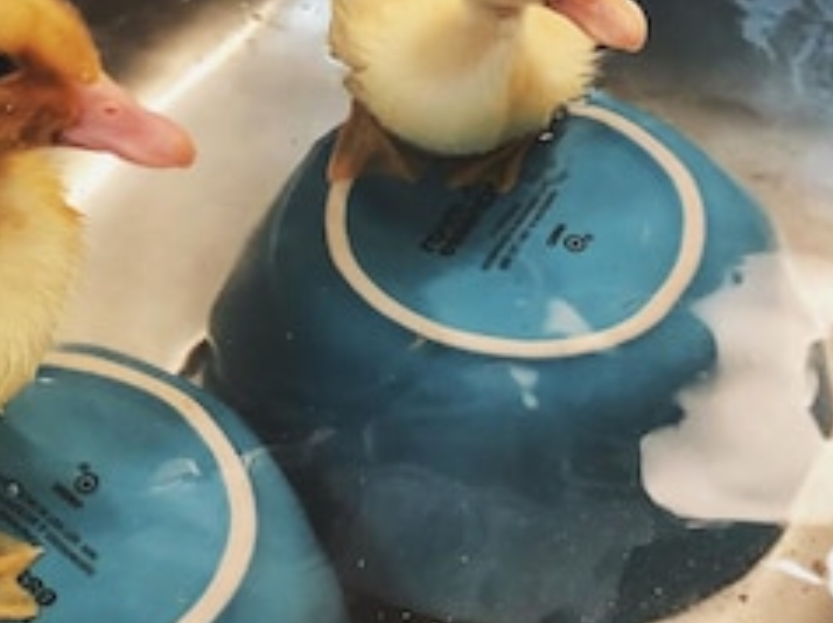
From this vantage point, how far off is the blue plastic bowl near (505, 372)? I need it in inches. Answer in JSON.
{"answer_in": 23.2}
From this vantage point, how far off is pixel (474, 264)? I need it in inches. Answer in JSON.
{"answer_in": 24.1}
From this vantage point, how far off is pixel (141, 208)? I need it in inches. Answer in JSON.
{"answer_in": 26.6}
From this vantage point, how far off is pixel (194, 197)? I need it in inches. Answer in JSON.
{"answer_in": 26.7}
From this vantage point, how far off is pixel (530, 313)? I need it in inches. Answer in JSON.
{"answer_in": 23.6}
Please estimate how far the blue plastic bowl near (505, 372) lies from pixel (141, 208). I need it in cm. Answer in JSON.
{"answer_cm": 13.1}
